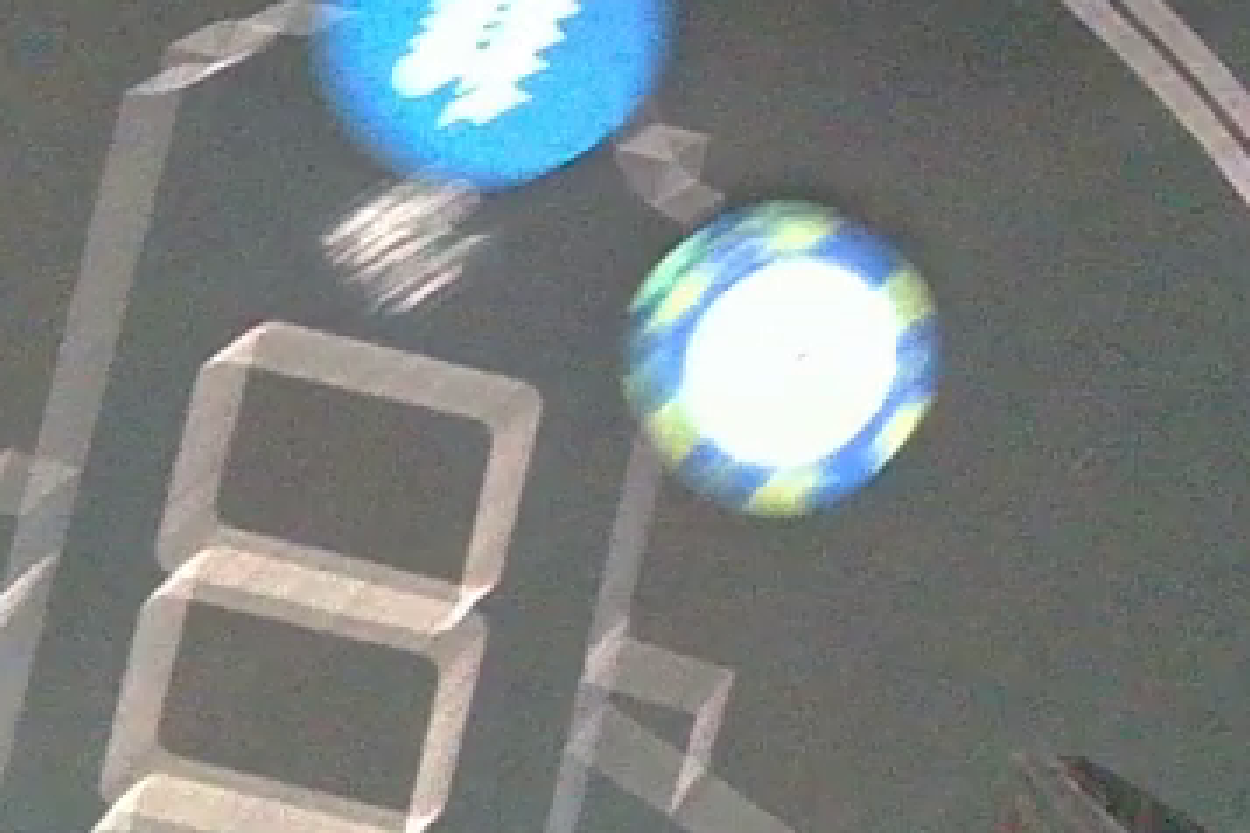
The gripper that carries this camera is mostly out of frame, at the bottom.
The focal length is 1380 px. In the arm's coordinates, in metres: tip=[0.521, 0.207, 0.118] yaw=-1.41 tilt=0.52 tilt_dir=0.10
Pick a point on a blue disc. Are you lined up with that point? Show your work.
Blue disc: pixel (491, 50)
Going straight down, the gripper lands at: (440, 622)
Error right in the image: about 0.008 m
Error up in the image: about 0.088 m
Image right, in the arm's axes = (cos(yaw), sin(yaw)) = (cos(-1.41), sin(-1.41)) = (0.160, -0.987)
Image up, in the arm's axes = (-sin(yaw), cos(yaw)) = (0.987, 0.160)
Move = error right * image right + error up * image up = 0.008 * (0.160, -0.987) + 0.088 * (0.987, 0.160) = (0.088, 0.006) m
Target = tip + move = (0.521, 0.207) + (0.088, 0.006) = (0.609, 0.213) m
Distance to move = sqrt(0.088^2 + 0.006^2) = 0.088 m
Lined up (within 0.02 m)? 0.088 >= 0.02, so no
